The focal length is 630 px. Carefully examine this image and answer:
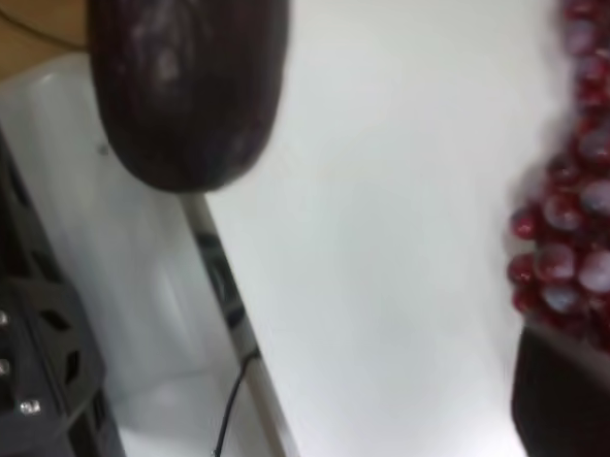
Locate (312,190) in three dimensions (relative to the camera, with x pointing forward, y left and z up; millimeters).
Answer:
(360, -4, 22)

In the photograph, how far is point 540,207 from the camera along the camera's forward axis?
1.086ft

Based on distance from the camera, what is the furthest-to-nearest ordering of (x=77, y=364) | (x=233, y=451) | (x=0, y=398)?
(x=233, y=451), (x=77, y=364), (x=0, y=398)

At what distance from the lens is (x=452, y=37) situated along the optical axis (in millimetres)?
342

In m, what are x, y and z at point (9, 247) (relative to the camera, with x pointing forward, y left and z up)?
(0.393, 0.180, -0.012)

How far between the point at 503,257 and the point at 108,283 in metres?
0.355

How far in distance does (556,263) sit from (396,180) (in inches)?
3.80

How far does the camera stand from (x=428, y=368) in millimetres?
356

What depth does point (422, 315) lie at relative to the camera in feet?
1.163

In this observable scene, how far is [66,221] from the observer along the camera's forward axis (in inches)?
22.31

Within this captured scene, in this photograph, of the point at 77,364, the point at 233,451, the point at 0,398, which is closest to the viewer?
the point at 0,398

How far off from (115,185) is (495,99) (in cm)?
34.6

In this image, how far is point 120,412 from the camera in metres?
0.563

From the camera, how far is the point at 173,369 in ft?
1.808

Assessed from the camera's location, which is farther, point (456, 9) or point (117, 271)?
point (117, 271)

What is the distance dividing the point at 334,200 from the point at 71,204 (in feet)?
0.996

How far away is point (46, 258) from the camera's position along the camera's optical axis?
1.539 ft

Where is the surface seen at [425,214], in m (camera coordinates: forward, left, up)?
(0.350, -0.067, 0.008)

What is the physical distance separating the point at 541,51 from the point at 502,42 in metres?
0.020

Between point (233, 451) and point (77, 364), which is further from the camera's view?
point (233, 451)

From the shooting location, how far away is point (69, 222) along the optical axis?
56.6 cm

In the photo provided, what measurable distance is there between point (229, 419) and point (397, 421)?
0.727ft

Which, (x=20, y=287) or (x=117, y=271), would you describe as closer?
(x=20, y=287)
